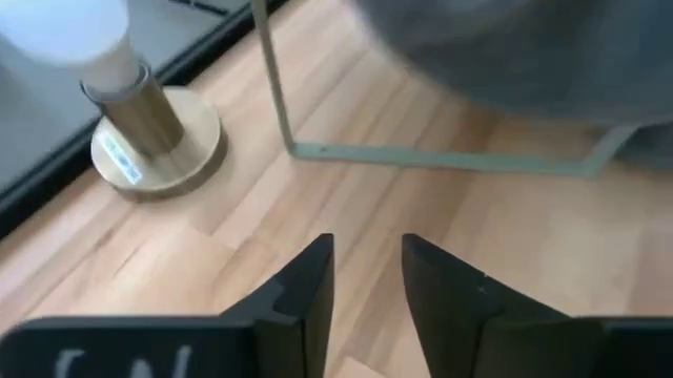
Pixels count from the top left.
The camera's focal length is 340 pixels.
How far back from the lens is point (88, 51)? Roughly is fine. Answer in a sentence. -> Its depth is about 0.17 m.
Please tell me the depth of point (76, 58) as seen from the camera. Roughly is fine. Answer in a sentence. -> The camera is 0.17 m from point (76, 58).
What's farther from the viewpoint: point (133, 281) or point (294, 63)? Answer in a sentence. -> Point (294, 63) lies farther out.
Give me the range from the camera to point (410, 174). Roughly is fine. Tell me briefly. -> 0.26 m or so.
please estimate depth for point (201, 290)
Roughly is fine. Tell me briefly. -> About 0.22 m from the camera.
